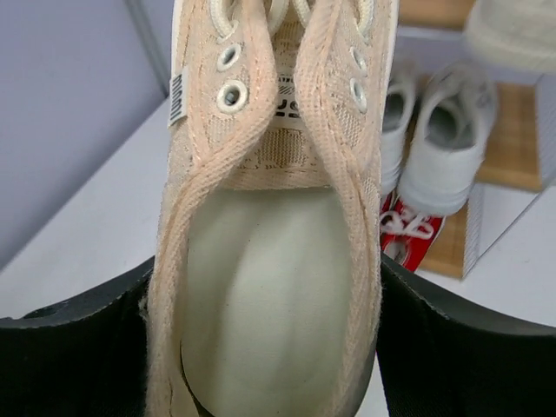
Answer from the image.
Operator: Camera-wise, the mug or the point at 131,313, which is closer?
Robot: This photo doesn't show any mug.
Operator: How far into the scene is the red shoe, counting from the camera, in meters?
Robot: 0.550 meters
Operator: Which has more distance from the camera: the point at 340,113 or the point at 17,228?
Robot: the point at 17,228
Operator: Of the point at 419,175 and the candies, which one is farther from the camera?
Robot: I'd need a view that shows the candies, and this one doesn't.
